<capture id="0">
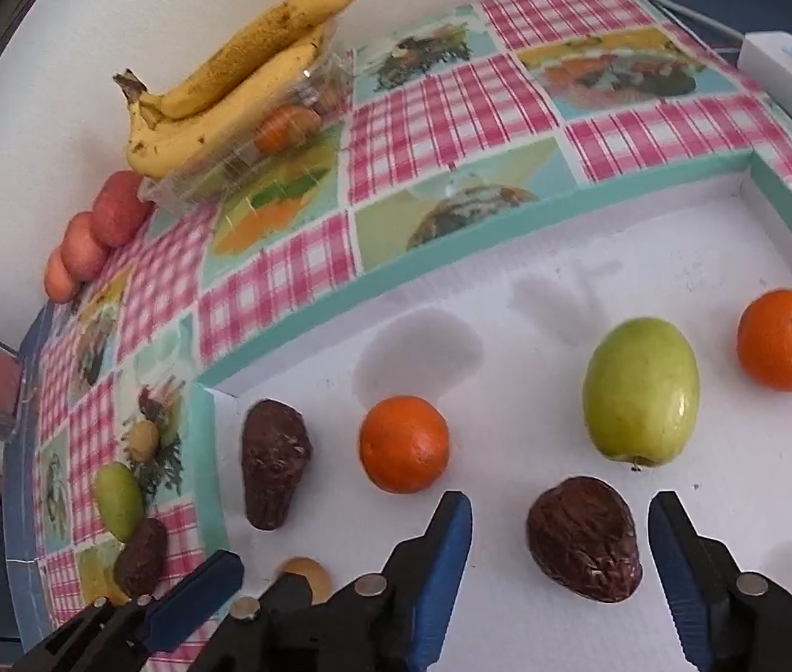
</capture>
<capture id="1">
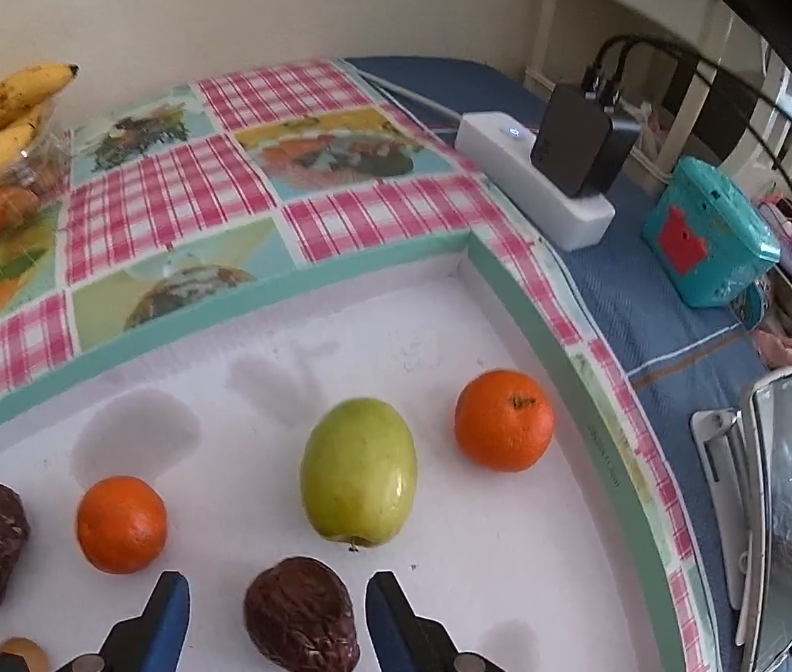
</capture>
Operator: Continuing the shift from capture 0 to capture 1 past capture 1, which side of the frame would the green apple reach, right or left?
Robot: left
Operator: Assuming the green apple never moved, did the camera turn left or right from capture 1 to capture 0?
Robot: left
